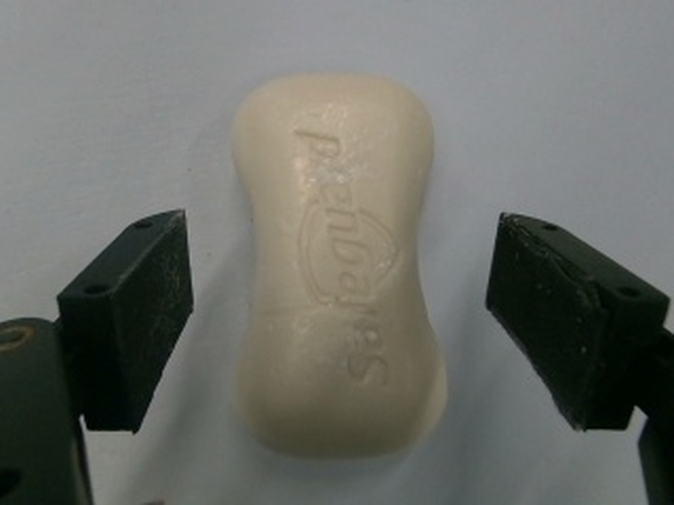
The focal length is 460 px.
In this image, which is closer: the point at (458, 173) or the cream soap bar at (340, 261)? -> The cream soap bar at (340, 261).
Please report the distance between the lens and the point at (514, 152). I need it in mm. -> ~144 millimeters.
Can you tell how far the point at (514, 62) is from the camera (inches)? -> ~5.8 inches.
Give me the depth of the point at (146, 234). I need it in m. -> ~0.088 meters.
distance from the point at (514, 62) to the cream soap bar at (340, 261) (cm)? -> ~9.5 centimeters.
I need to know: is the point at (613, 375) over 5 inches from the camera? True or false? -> False.
